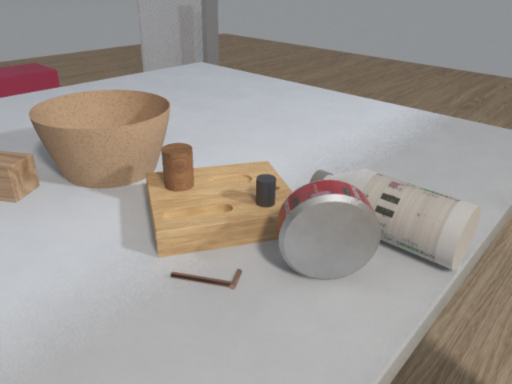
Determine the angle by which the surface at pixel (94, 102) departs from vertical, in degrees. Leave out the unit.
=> 13
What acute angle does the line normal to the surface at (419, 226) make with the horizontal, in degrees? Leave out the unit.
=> 22
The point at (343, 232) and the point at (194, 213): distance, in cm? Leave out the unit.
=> 15.7
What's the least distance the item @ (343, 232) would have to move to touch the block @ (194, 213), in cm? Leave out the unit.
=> 3.1
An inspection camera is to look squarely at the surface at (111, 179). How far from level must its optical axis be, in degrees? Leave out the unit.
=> 20
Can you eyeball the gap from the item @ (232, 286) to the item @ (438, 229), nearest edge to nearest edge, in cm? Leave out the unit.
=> 12.0
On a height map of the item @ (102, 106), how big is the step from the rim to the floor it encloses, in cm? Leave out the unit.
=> 7.7
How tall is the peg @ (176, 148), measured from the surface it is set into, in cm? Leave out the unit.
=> 4.3
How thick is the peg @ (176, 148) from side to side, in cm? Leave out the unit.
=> 3.2
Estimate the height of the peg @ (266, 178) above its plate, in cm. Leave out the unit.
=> 2.8
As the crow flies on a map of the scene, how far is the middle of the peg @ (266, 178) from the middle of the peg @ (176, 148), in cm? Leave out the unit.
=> 10.1
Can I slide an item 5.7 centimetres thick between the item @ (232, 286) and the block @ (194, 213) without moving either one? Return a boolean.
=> False
